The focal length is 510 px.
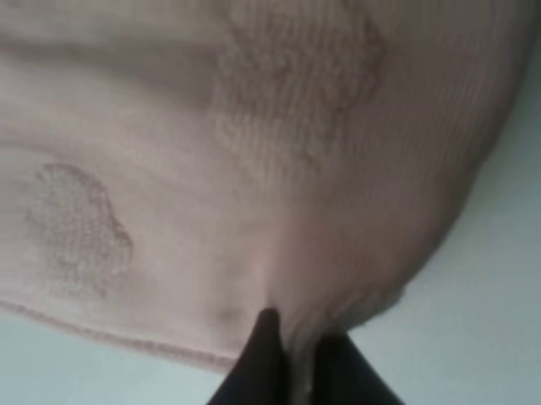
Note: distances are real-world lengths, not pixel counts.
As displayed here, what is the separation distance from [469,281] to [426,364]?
2.6cm

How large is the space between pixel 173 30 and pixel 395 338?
93 mm

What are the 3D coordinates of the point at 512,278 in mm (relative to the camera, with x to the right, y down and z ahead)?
(55, 18, 119)

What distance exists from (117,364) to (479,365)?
10.3cm

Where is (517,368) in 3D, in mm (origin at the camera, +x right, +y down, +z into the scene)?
(59, 40, 124)

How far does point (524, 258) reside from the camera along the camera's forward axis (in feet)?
0.381

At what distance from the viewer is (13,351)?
0.167 m

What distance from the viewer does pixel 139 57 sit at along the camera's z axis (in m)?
0.121

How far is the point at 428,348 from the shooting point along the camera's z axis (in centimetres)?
13.1

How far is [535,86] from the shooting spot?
10.3 centimetres

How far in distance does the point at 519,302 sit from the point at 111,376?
0.389 ft

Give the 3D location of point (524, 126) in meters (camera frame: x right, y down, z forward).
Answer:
(0.052, -0.015, 0.106)

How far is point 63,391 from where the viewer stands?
0.168 meters

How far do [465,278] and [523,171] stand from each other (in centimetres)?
2.8

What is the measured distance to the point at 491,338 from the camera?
125 millimetres

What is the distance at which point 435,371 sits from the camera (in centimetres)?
13.2

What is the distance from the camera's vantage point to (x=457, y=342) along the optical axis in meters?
0.128

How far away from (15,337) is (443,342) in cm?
12.9
